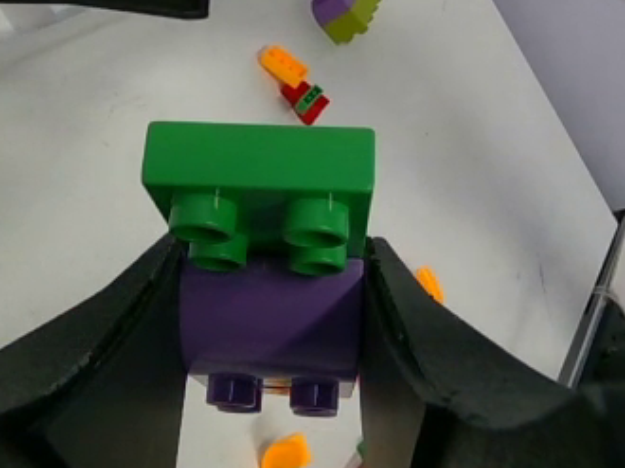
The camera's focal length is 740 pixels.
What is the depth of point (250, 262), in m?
0.123
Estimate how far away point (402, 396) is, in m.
0.078
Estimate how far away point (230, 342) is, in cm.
12.4
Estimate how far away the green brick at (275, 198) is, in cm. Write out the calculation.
Actual span: about 3.0 cm
Endpoints: (151, 195), (371, 202)
Span in pixels = sqrt((371 - 151)^2 + (202 - 195)^2) = 220 px
Distance from the camera = focal length * actual span / span in pixels = 740 * 3.0 / 220 = 10.1 cm
